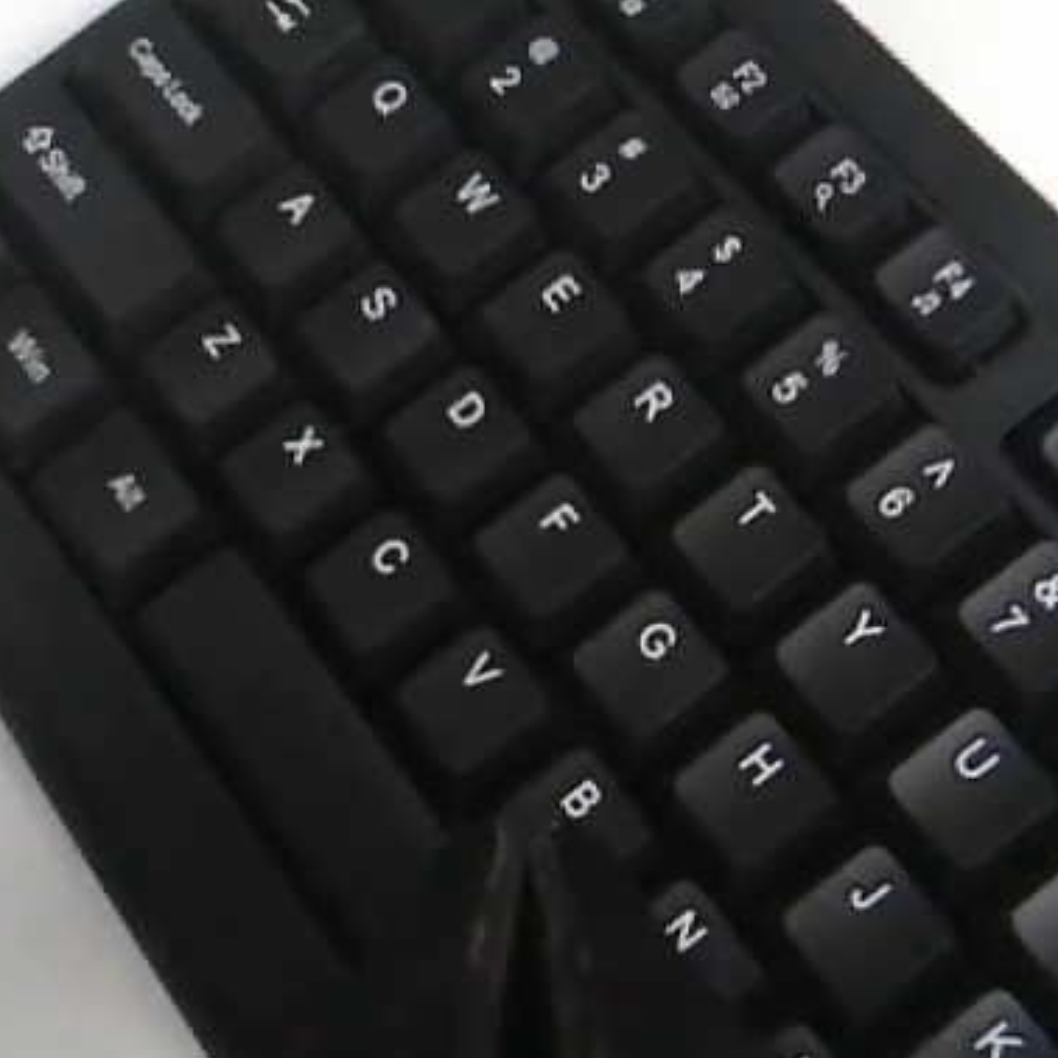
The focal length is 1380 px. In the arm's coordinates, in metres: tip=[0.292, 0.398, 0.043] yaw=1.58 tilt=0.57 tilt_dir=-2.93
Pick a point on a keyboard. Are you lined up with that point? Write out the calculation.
Keyboard: pixel (404, 418)
Spot straight below the gripper: (550, 976)
Offset right in the picture ≈ -0.019 m
Offset up in the picture ≈ 0.068 m
Picture right, in the arm's axes = (cos(yaw), sin(yaw)) = (cos(1.58), sin(1.58)) = (-0.009, 1.000)
Picture up, in the arm's axes = (-sin(yaw), cos(yaw)) = (-1.000, -0.009)
Move = offset right × picture right + offset up × picture up = -0.019 × (-0.009, 1.000) + 0.068 × (-1.000, -0.009) = (-0.068, -0.020) m
New position = tip + move = (0.292, 0.398) + (-0.068, -0.020) = (0.224, 0.378) m
Distance to move = √((-0.068)² + (-0.020)²) = 0.071 m
Lined up (within 0.02 m)? 0.071 ≥ 0.02, so no
